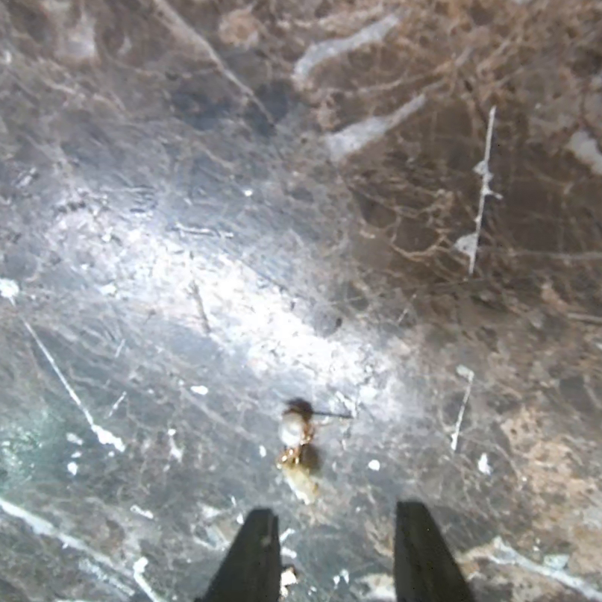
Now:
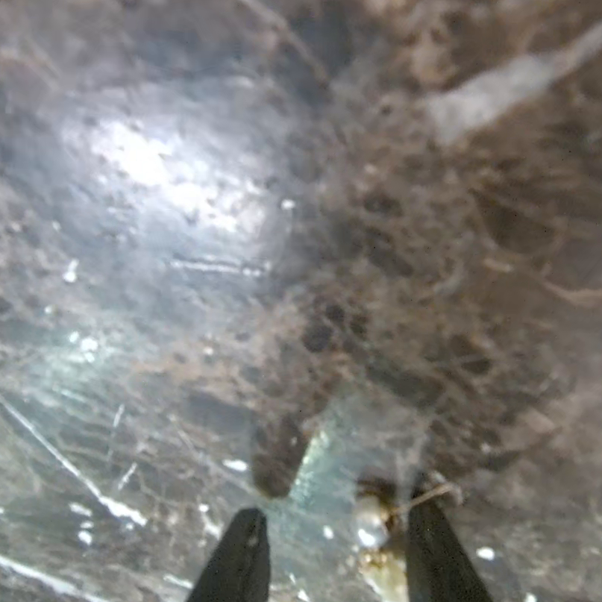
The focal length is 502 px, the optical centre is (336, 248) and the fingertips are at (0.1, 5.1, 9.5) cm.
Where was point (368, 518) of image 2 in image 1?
[291, 435]
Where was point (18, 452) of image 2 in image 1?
[36, 383]
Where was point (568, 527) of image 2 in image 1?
[426, 436]
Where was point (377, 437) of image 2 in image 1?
[298, 362]
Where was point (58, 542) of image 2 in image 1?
[48, 475]
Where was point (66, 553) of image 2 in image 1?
[53, 486]
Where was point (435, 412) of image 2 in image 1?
[335, 340]
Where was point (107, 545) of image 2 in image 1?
[89, 475]
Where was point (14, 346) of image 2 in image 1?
[56, 290]
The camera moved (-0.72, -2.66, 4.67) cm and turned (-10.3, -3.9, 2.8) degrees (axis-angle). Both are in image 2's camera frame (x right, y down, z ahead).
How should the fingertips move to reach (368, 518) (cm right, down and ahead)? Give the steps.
Same point in image 1: (291, 435)
Lens distortion: small
With the camera's turn undone = (291, 435) rotated by (10.3, 3.9, -2.8) degrees = (333, 338)
Shift in y = 338 - 518 = -180 px
Pixels from centre = 338 - 248 = 90 px
Depth = (focal length * move down - pixels from centre * move ahead) / shift = (502 * (-2.66) - 90 * 4.67) / (-180) = (-1335.32 - 420.3) / (-180) = -1755.62 / (-180) = 9.8 cm
Right of the camera ≈ 0.6 cm
Down from the camera ≈ 4.9 cm
Offset = (right, down, depth) - fingertips = (0.6, 4.9, 9.8) - (0.1, 5.1, 9.5) = (0.5, -0.2, 0.3) cm
Would the fingertips close on that exact spot? yes
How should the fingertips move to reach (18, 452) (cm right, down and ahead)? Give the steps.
Same point in image 1: (36, 383)
Lens distortion: small
With the camera's turn undone = (36, 383) rotated by (10.3, 3.9, -2.8) degrees = (94, 299)
Shift in y = 299 - 452 = -153 px
Pixels from centre = 299 - 248 = 51 px
Depth = (focal length * move down - pixels from centre * move ahead) / shift = (502 * (-2.66) - 51 * 4.67) / (-153) = (-1335.32 - 238.17) / (-153) = -1573.49 / (-153) = 10.3 cm
Right of the camera ≈ -6.6 cm
Down from the camera ≈ 3.9 cm
Offset = (right, down, depth) - fingertips = (-6.6, 3.9, 10.3) - (0.1, 5.1, 9.5) = (-6.7, -1.2, 0.8) cm
Would the fingertips close on that exact spot? no
